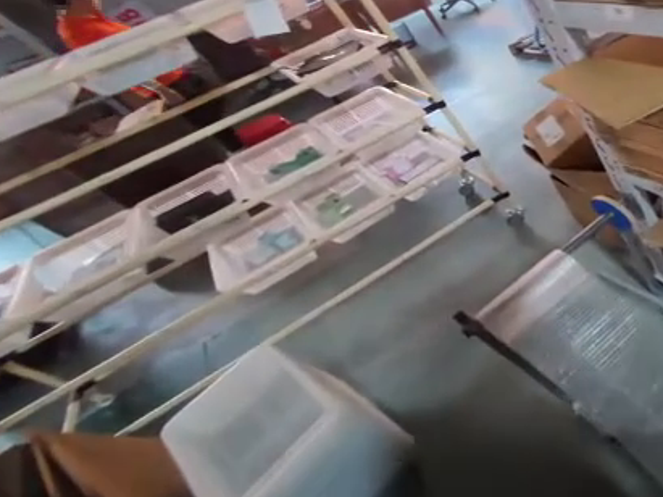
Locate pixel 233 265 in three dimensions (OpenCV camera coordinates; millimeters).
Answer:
(-323, 61, 2211)

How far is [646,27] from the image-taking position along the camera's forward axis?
533 millimetres

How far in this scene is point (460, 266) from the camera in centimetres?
195.3

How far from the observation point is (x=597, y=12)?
1.926 feet

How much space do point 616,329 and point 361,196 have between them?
120.8cm

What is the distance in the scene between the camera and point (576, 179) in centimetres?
135.0

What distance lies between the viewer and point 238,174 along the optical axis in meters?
1.882

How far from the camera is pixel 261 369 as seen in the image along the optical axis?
173.7cm

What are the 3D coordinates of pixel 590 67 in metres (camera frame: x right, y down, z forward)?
(0.397, -0.373, 0.694)

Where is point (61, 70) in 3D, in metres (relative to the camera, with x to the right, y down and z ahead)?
(-0.621, -0.573, 1.413)

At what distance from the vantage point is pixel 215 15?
124.2 cm

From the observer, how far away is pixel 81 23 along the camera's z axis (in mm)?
3174

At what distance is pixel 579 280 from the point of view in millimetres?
1063
